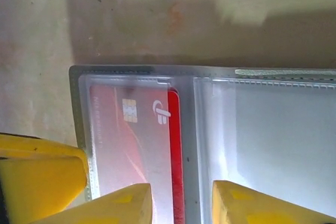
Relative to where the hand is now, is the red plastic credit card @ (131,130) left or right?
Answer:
left
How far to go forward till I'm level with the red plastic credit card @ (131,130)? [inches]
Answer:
1.8 inches
